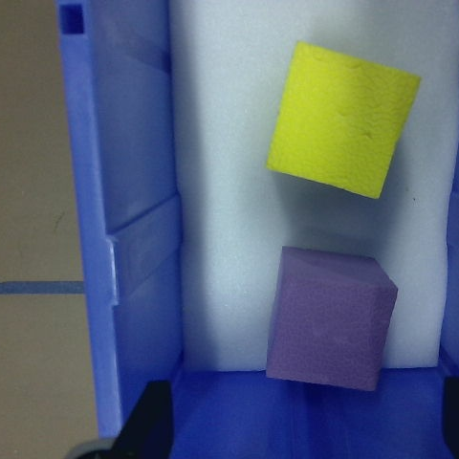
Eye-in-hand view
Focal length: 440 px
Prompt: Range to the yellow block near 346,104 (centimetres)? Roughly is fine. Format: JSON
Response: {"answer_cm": 20}

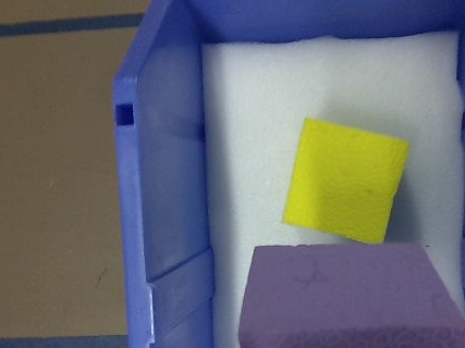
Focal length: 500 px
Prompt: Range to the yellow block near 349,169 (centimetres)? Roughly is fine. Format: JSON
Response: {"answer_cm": 28}

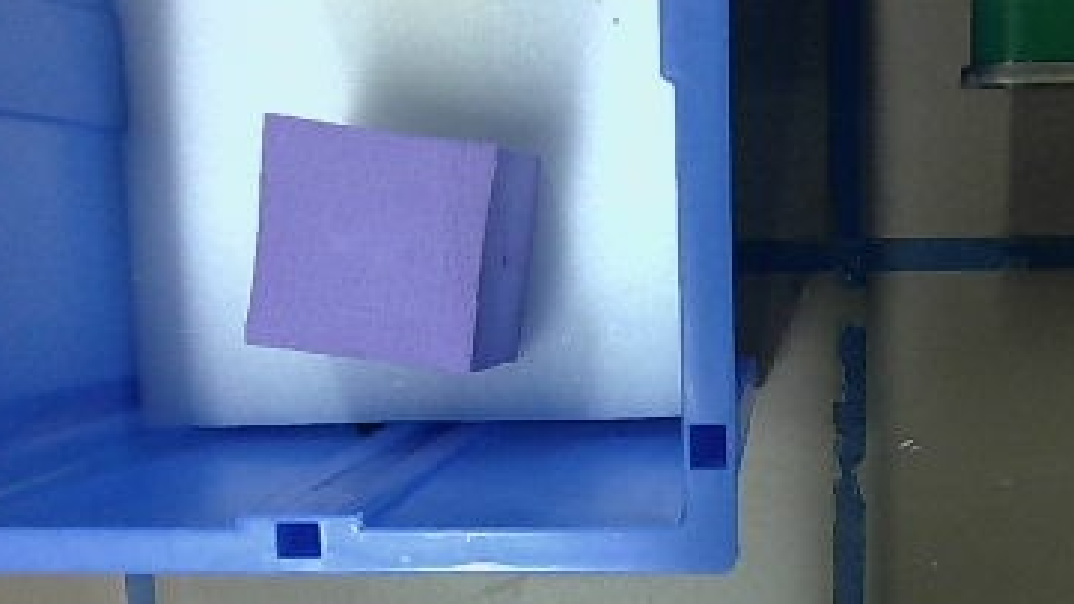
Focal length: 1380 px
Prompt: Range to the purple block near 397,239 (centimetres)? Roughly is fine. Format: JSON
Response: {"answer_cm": 35}

